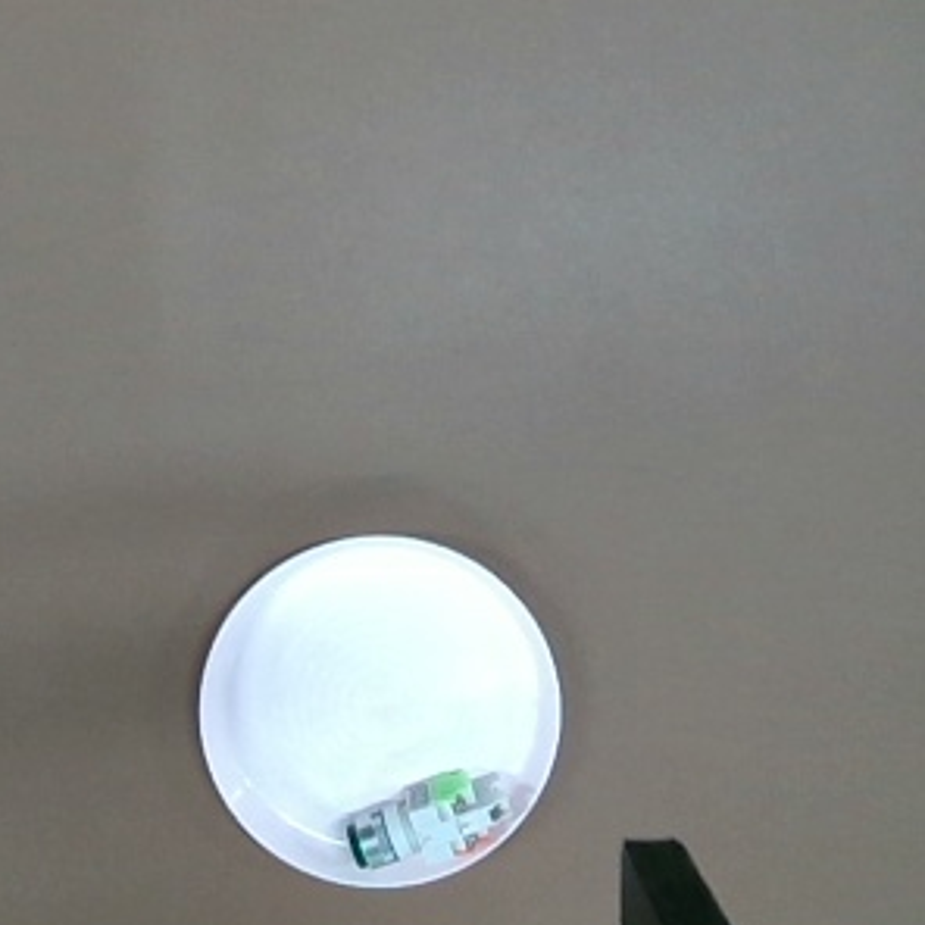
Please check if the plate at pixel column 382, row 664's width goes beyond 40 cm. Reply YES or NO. NO
